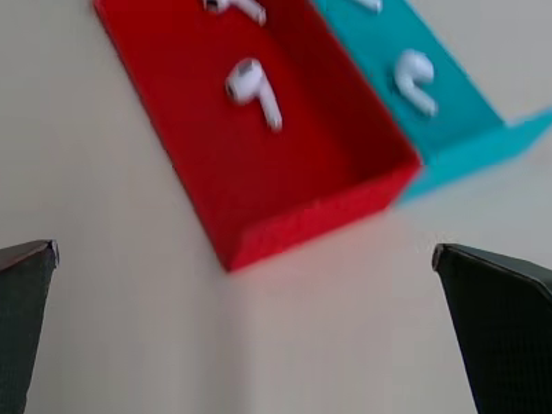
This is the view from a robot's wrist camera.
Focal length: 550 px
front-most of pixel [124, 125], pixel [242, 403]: Pixel [242, 403]
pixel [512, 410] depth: 8.0 cm
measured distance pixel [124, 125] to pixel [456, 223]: 14.6 cm
